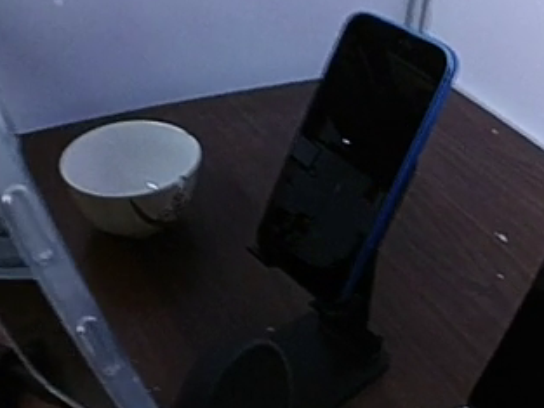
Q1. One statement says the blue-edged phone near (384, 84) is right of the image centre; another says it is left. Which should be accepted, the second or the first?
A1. the first

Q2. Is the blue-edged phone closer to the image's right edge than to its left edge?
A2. yes

